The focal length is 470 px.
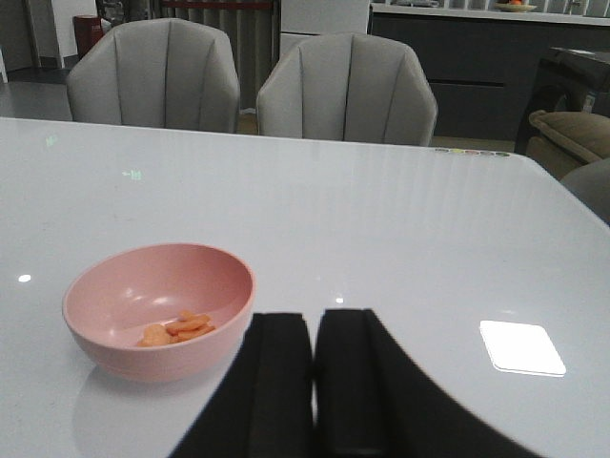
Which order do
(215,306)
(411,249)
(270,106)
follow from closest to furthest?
(215,306) → (411,249) → (270,106)

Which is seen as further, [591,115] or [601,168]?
[591,115]

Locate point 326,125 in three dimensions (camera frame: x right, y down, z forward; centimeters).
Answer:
(6.8, -26.0, 132.5)

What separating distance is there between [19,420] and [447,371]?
30.0cm

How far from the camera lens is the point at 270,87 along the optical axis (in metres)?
1.243

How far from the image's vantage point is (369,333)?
0.104 m

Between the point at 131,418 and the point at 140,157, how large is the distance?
0.529m

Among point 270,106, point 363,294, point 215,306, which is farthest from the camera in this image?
point 270,106

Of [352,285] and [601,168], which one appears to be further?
[601,168]

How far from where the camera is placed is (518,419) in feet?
1.072

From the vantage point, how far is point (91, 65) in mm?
1298

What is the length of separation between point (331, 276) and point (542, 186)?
1.454ft

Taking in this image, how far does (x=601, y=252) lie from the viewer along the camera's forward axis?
21.84 inches

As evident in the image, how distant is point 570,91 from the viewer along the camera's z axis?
1.769 metres

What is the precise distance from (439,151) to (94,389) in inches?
27.88

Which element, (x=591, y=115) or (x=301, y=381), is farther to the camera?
(x=591, y=115)

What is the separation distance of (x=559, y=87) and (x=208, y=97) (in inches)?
54.34

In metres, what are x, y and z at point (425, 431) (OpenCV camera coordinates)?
(0.018, 0.032, 0.070)

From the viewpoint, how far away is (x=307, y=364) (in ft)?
0.314

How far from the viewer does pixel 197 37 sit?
4.375ft

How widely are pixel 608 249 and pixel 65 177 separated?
717mm

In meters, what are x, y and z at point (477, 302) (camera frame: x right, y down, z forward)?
(0.166, 0.081, 0.449)

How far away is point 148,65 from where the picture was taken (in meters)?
1.363
